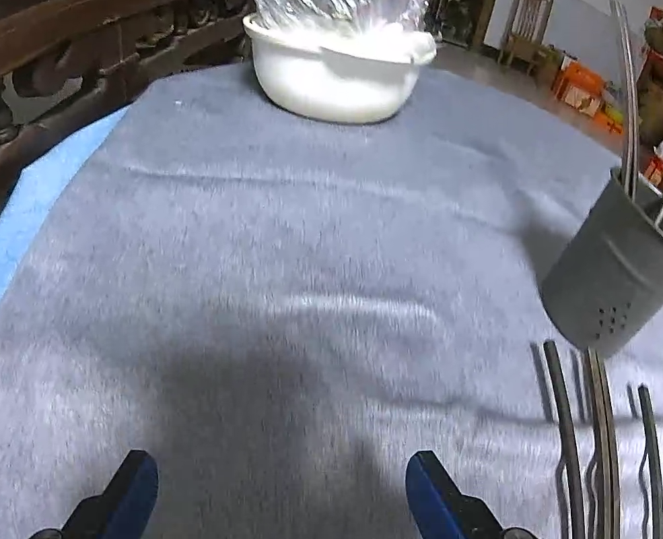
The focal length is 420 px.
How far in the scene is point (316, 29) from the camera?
0.304m

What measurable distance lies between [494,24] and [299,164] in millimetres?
4598

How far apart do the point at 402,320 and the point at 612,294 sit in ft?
0.435

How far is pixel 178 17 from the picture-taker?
1.513 feet

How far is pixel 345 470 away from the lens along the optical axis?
15.9cm

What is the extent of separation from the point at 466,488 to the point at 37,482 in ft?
0.628

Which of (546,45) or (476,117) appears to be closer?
(476,117)

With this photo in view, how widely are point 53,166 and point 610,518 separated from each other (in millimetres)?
437

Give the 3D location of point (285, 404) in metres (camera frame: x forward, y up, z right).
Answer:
(0.175, -0.059, -0.020)

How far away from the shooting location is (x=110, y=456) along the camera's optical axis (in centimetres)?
14.1

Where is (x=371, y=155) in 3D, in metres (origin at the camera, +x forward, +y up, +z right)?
(0.343, 0.097, 0.035)

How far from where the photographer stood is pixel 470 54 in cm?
372.9

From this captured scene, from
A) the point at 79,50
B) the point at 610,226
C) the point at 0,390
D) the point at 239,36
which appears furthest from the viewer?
the point at 239,36

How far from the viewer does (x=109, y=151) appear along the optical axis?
29.1cm

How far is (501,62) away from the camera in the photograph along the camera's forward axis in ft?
12.529

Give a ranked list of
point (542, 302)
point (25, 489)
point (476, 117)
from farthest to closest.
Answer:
point (476, 117) → point (542, 302) → point (25, 489)

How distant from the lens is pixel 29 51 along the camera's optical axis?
0.779 ft

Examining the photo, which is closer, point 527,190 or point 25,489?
point 25,489

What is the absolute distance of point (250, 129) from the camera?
0.344 metres

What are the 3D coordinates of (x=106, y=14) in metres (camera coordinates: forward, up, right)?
(0.312, 0.269, -0.205)

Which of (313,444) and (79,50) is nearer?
(313,444)

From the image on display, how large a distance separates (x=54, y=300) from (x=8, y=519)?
12.0 centimetres

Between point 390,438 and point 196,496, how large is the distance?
8.8 centimetres
